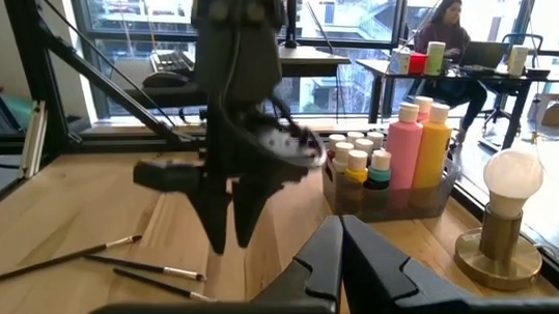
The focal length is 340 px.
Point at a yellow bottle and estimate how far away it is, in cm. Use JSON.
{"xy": [437, 132], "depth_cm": 48.9}
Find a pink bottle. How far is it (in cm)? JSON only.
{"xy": [404, 133], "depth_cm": 48.5}
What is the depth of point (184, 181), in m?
0.276
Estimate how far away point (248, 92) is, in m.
0.255
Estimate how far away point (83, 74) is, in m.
0.628
